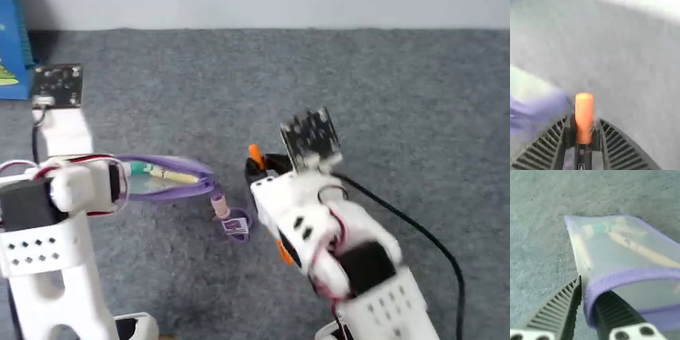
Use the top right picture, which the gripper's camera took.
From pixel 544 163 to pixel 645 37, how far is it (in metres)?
0.353

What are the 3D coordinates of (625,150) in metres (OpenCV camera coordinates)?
(0.014, 0.029, 0.097)

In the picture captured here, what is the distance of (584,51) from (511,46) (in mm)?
134

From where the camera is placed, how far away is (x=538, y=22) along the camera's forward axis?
0.431 metres

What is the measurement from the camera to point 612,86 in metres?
0.345

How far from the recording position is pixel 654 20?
0.426m

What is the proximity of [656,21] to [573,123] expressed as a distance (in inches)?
14.21

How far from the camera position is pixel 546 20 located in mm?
434

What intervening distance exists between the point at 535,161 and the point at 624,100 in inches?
9.80

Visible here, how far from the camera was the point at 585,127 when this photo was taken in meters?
0.124

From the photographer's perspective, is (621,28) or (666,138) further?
(621,28)

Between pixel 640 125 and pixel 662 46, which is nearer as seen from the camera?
pixel 640 125

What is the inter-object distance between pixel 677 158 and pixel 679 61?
166mm

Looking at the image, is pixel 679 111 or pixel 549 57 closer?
pixel 679 111

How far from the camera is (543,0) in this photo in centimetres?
46.9

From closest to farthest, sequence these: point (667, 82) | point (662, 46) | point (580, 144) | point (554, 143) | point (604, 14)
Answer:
point (554, 143), point (580, 144), point (667, 82), point (662, 46), point (604, 14)

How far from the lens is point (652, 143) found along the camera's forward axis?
29.2 cm

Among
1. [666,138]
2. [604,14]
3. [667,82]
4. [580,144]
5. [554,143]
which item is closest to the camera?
[554,143]

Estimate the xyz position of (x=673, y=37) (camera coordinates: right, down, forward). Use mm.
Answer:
(148, -90, 400)

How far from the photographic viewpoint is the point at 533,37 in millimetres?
409

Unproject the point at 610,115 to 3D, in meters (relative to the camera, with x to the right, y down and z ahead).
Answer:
(0.023, 0.045, 0.317)

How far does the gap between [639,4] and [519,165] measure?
43.7 centimetres

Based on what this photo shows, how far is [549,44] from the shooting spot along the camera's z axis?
1.306 ft
